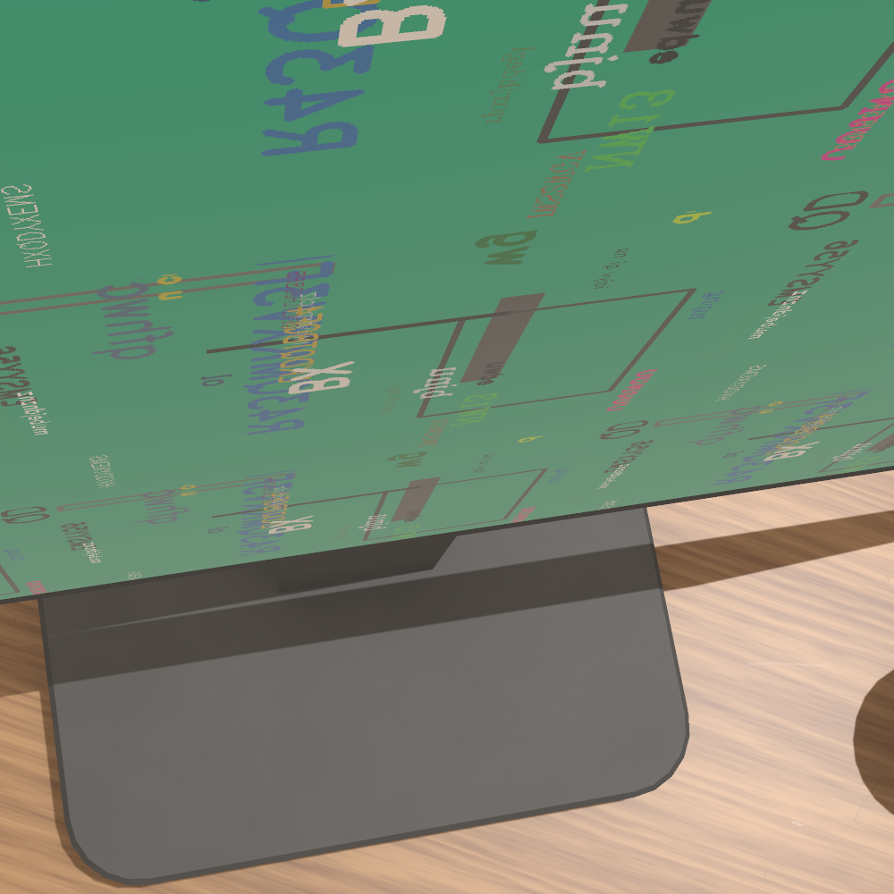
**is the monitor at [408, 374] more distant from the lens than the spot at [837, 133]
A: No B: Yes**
B

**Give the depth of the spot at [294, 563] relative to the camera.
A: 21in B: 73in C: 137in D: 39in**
A

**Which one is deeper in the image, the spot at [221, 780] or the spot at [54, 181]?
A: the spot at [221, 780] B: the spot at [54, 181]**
A

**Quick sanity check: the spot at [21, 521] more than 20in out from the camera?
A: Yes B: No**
B

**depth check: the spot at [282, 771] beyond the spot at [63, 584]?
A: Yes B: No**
A

